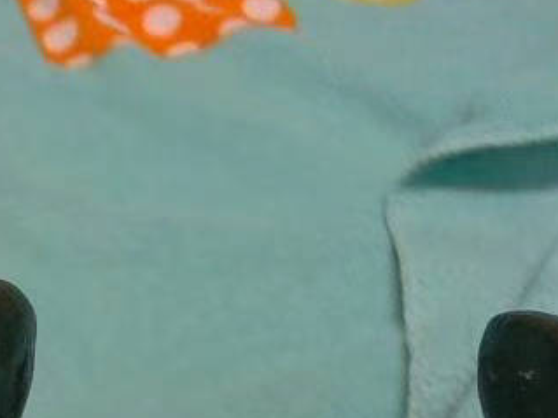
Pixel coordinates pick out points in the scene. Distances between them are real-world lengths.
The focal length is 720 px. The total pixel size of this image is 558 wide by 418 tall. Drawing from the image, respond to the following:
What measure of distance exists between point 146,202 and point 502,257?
0.130 metres

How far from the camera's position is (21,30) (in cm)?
32.9

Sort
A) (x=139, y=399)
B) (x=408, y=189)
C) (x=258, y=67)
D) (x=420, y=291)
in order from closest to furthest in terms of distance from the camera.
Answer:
(x=139, y=399), (x=420, y=291), (x=408, y=189), (x=258, y=67)

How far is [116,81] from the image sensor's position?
310mm

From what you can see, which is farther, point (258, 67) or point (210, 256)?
point (258, 67)

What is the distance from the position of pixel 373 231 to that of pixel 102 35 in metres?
0.159

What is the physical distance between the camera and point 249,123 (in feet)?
0.985

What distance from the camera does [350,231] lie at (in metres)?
0.262

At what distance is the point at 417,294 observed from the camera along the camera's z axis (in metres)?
0.242

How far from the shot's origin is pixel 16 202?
0.831 ft

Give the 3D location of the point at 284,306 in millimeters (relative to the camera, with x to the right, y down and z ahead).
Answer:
(2, 33, 234)

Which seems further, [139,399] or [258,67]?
[258,67]

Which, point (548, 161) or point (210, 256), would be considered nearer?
point (210, 256)

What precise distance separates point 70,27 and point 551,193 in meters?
0.222

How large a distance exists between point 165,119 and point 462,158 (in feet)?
0.400

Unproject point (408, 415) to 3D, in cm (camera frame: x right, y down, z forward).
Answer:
(3.9, 6.2, 21.1)

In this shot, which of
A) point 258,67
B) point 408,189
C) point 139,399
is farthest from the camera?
point 258,67

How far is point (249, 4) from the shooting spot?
1.209 feet

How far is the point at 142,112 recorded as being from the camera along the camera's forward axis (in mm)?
298

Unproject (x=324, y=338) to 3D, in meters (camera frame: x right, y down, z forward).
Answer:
(0.015, 0.042, 0.227)

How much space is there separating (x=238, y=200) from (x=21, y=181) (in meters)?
0.082

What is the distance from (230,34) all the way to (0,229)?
156mm

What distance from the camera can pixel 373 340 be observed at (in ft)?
0.749
